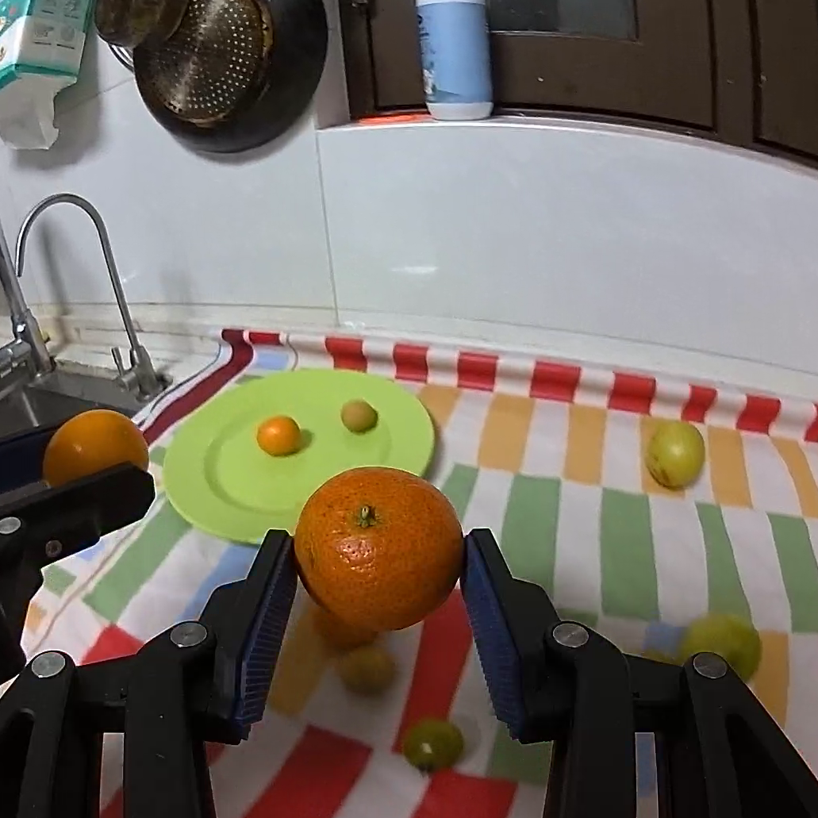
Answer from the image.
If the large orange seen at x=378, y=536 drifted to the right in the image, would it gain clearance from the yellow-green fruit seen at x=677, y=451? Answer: No
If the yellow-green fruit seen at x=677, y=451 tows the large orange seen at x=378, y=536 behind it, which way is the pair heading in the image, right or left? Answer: Right
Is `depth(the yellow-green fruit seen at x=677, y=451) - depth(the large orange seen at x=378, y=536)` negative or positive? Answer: Positive
